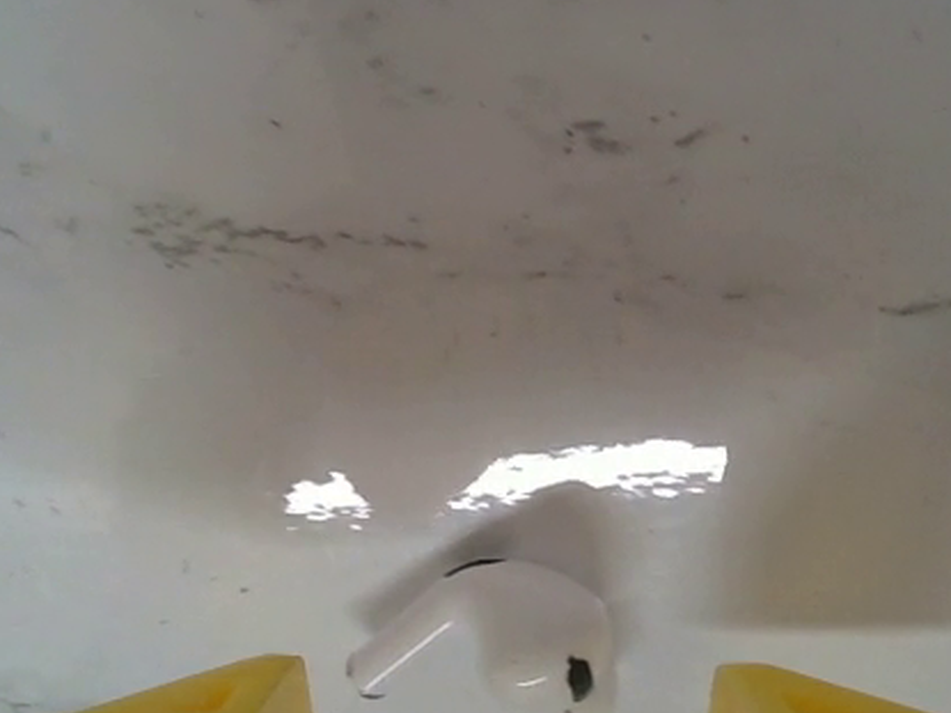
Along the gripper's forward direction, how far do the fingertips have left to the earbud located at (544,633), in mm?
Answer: 9 mm
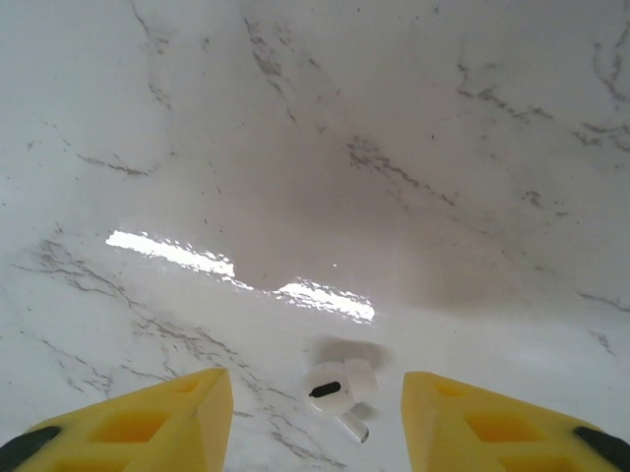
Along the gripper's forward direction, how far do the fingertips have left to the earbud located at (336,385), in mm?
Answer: 21 mm
